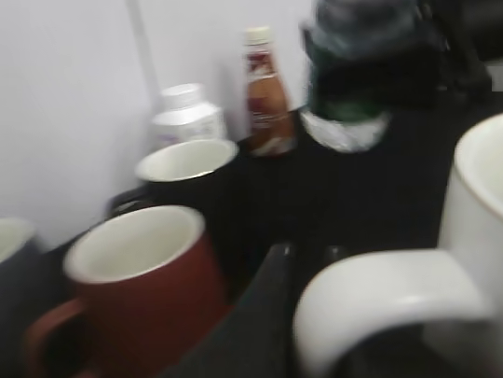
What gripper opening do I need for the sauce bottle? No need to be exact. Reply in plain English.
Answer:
I'd say 5 cm.
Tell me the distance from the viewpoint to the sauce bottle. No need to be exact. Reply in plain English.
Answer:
The depth is 58 cm.
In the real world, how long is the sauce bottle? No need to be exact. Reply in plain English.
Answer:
I'd put the sauce bottle at 16 cm.
